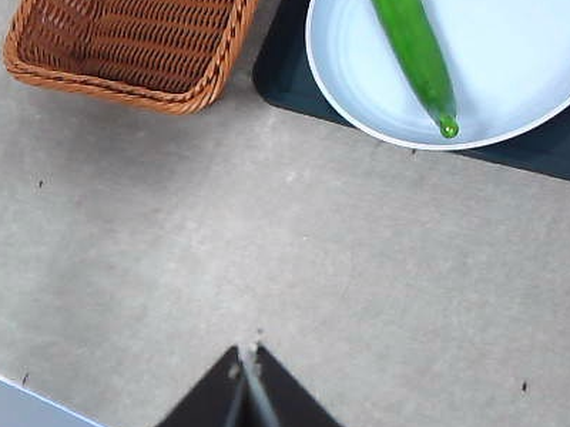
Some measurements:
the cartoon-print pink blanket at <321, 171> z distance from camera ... not in frame
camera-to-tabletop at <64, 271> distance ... 49.5 centimetres
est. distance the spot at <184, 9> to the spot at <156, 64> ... 5.3 centimetres
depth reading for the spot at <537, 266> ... 40.3 centimetres
